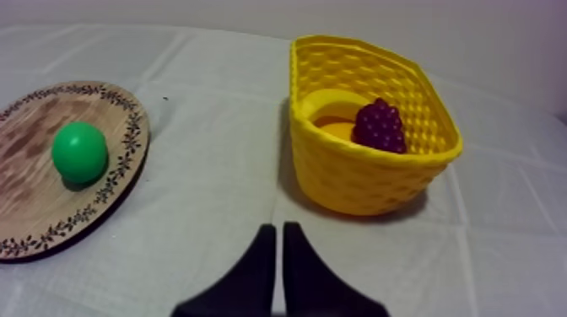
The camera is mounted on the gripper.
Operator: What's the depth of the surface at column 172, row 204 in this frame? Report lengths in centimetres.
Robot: 31.0
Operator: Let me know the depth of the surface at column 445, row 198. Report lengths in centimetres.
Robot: 37.4
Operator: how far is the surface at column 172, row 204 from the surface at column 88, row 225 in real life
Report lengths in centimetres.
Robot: 8.9
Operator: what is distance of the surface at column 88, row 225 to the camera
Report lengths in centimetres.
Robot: 26.0
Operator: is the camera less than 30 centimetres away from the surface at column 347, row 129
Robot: No
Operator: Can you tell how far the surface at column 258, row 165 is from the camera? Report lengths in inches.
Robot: 14.4
